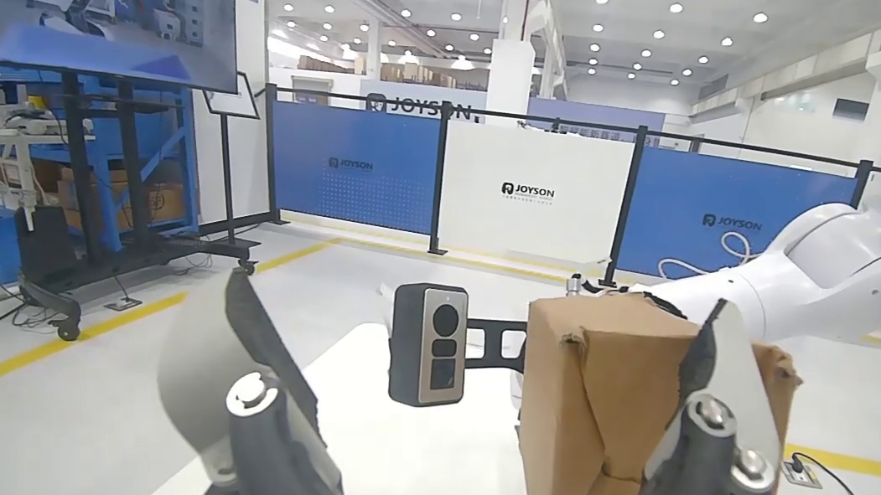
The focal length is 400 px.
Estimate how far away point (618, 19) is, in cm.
590.2
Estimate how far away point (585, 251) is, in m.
3.02
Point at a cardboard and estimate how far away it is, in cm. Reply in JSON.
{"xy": [600, 360], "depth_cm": 13.1}
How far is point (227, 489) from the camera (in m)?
0.08
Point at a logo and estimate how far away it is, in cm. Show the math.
Pixel: (708, 219)
Edges: (702, 219), (761, 225)
Span in the image = √((761 - 702)² + (225 - 219)²) = 59 px
Physical span ≈ 39.0 cm
Distance = focal length · physical span / span in the image = 400 · 39.0 / 59 = 264.4 cm
